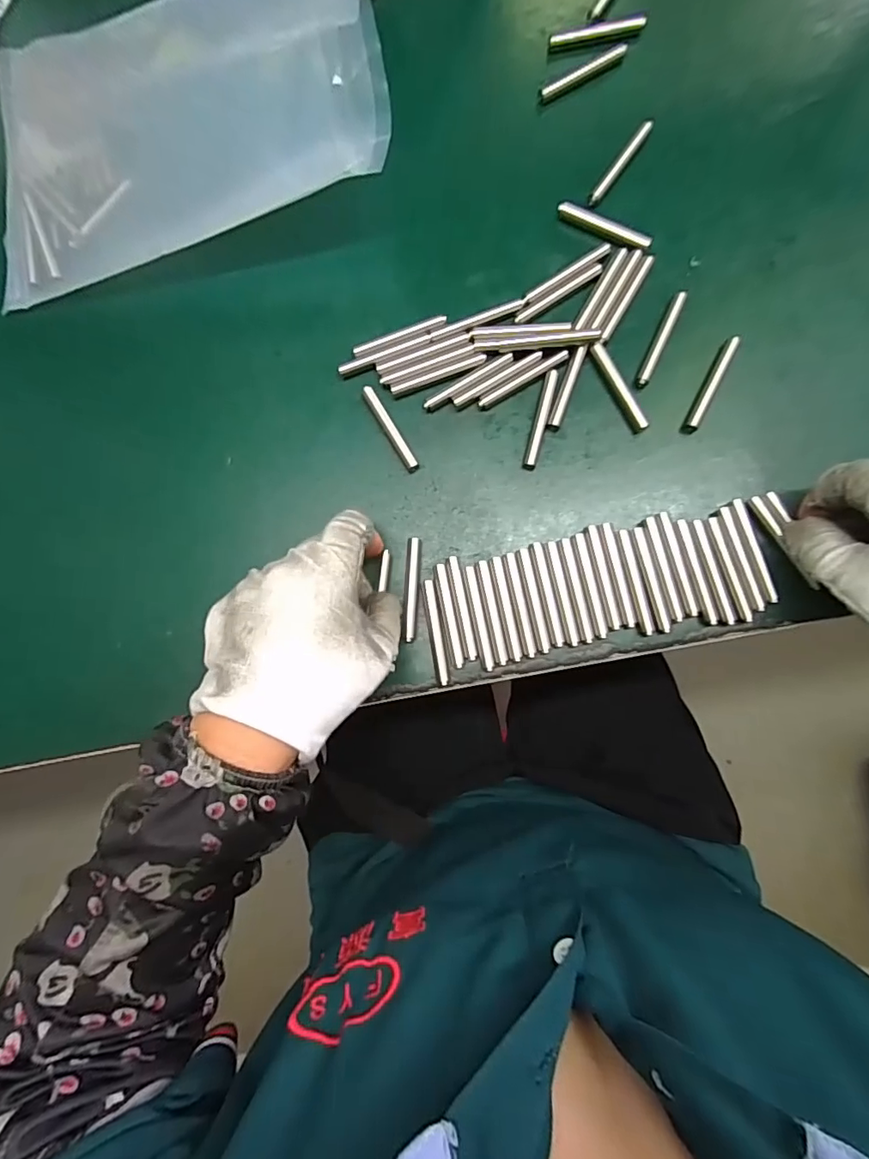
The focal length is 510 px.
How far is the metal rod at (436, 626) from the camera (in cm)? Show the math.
Endpoints: (427, 579), (445, 687)
Physical size ≈ 6.0 cm
Size in the image = √((445 − 427)² + (687 − 579)²) = 109 px
Distance = focal length × physical size / size in the image = 510 × 6.0 / 109 = 28.1 cm
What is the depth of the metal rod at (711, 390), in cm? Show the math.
Endpoints: (735, 335), (686, 434)
Physical size ≈ 6.2 cm
Size in the image = √((735 − 686)² + (434 − 335)²) = 110 px
Distance = focal length × physical size / size in the image = 510 × 6.2 / 110 = 28.7 cm
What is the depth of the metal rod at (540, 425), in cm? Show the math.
Endpoints: (553, 369), (527, 470)
Physical size ≈ 6.0 cm
Size in the image = √((553 − 527)² + (470 − 369)²) = 104 px
Distance = focal length × physical size / size in the image = 510 × 6.0 / 104 = 29.4 cm
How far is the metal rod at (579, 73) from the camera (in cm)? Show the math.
Endpoints: (538, 101), (627, 49)
Physical size ≈ 6.4 cm
Size in the image = √((627 − 538)² + (101 − 49)²) = 103 px
Distance = focal length × physical size / size in the image = 510 × 6.4 / 103 = 31.7 cm
